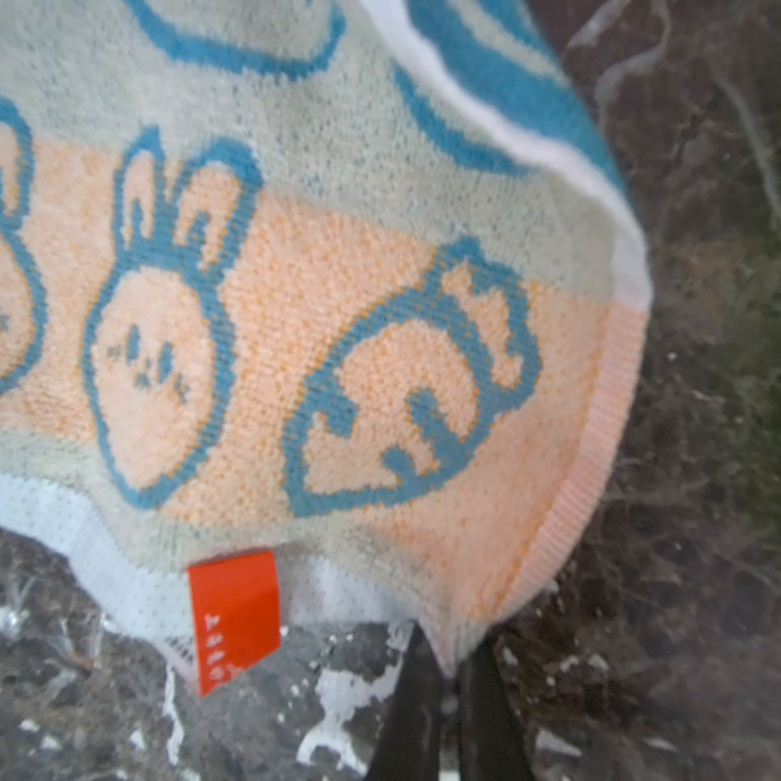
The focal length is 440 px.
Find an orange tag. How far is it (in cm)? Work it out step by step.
Location: (233, 587)
Endpoints: (230, 559), (242, 671)
Size in the image = sqrt((242 - 230)^2 + (671 - 559)^2) = 113 px
Real size ≈ 2.3 cm
Distance from the camera = focal length * real size / size in the image = 440 * 2.3 / 113 = 9.0 cm
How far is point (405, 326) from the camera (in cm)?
8.5
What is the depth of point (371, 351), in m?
0.086
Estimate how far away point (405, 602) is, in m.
0.090
